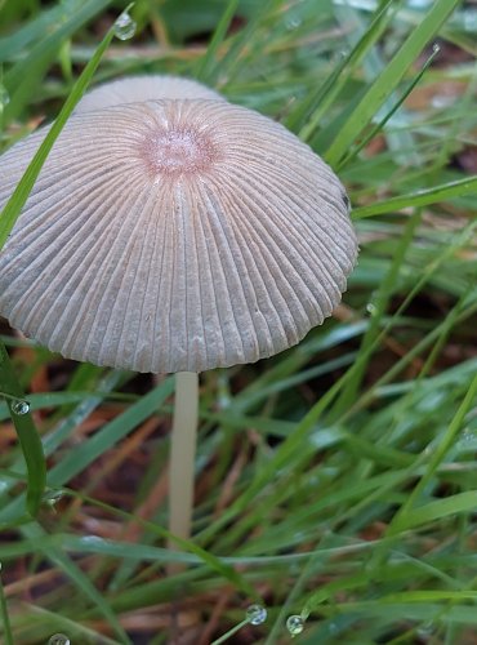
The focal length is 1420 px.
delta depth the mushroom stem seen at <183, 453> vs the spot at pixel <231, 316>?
2.0 centimeters
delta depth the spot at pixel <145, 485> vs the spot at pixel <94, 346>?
3.3 centimeters
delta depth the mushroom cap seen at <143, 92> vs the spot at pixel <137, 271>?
2.3 centimeters
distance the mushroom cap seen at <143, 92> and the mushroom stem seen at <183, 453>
2.9 centimeters
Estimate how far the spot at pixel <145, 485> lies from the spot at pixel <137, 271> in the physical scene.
3.7 centimeters
